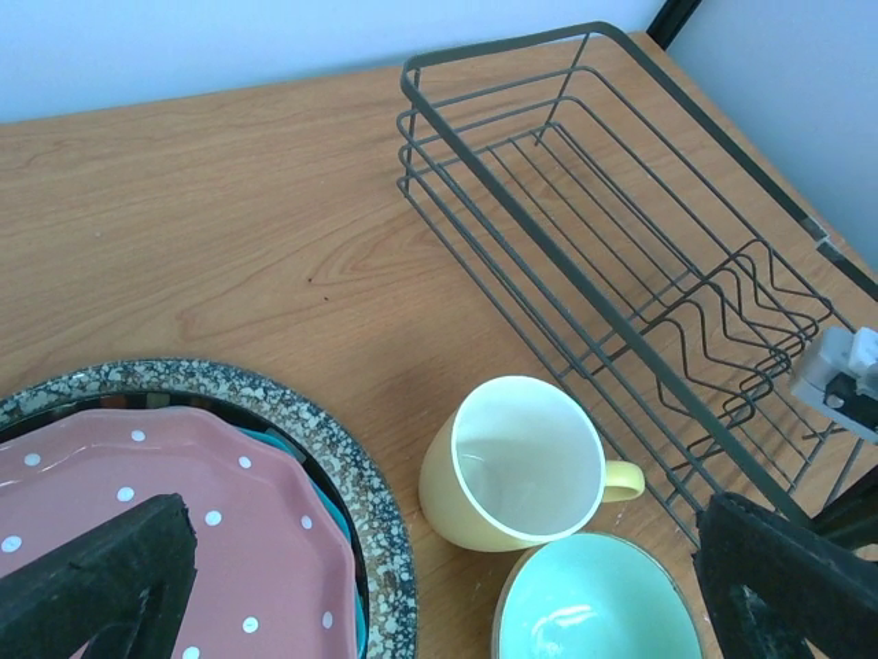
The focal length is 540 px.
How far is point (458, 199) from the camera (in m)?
0.468
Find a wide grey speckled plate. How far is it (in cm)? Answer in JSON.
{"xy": [361, 486], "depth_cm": 31.1}
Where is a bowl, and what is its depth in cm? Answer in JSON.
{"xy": [583, 596], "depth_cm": 30.5}
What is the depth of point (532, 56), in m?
0.614
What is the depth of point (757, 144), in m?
0.704
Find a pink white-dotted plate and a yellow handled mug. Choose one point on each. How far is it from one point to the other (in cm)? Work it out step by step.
Pink white-dotted plate: at (272, 591), depth ≈ 24.2 cm
Yellow handled mug: at (516, 474), depth ≈ 33.2 cm
Gap in the image plane ≈ 12.8 cm
Depth gap = 33.2 − 24.2 = 9.0 cm
Distance = √(gap in the image plane² + depth gap²) = √(12.8² + 9.0²) = 15.6 cm
